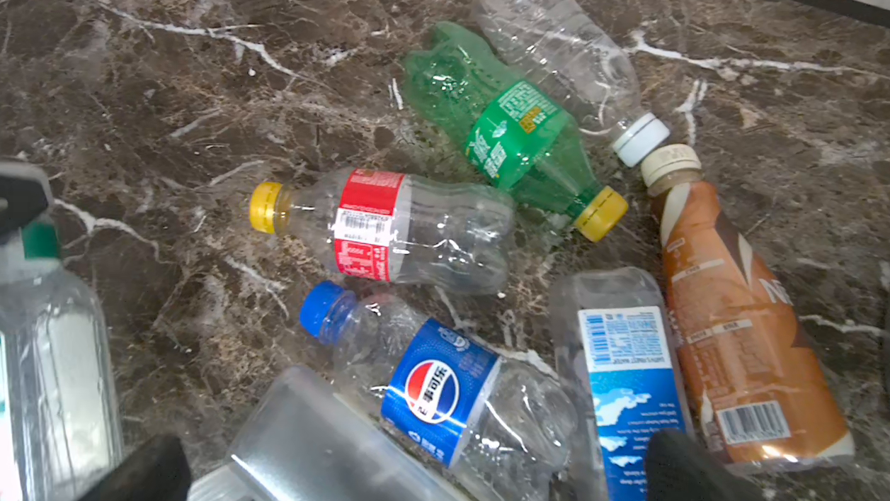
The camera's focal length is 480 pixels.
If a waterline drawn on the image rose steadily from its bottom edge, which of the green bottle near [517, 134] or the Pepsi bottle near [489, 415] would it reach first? The Pepsi bottle.
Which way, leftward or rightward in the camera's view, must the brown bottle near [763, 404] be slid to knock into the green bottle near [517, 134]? Leftward.
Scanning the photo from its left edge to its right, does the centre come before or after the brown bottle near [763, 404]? Before.
